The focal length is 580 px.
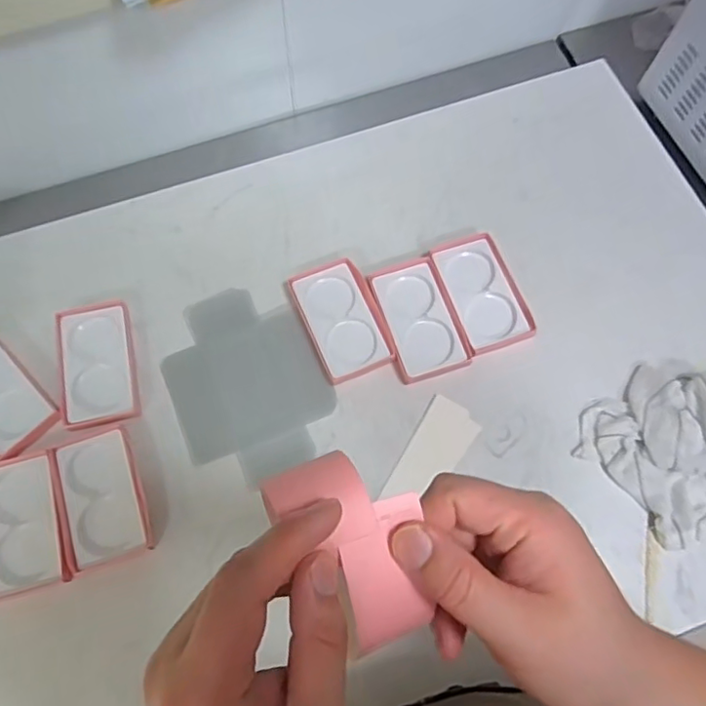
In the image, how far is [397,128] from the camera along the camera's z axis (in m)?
0.79

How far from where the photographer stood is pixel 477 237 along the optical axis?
73.9 centimetres

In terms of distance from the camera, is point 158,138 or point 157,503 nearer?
point 157,503

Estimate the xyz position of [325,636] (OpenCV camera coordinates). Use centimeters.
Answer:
(-1.1, 10.9, 22.2)

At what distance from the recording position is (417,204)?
0.77 m

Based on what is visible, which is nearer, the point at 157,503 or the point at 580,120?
the point at 157,503

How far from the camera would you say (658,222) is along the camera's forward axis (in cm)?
75.0

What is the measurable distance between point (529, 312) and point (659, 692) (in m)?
0.51

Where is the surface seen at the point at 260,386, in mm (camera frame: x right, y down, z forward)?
(-110, 40, 694)

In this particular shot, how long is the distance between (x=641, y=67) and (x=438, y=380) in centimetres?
56.5

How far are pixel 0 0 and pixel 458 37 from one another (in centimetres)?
62.1

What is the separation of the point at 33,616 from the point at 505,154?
0.78 meters

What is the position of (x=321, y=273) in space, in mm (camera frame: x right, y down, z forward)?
(-39, -98, 720)

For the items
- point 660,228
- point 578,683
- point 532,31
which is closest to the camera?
point 578,683

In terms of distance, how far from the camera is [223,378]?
0.70 m

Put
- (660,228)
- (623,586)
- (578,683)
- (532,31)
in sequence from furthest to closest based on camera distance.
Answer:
1. (532,31)
2. (660,228)
3. (623,586)
4. (578,683)

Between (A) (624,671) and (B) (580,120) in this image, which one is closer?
(A) (624,671)

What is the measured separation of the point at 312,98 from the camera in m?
0.89

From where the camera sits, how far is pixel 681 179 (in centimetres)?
78.3

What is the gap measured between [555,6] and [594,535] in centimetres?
73.4

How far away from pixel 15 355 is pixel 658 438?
74.7 centimetres

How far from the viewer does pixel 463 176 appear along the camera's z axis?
2.569 feet

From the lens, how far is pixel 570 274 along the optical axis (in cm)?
73.3
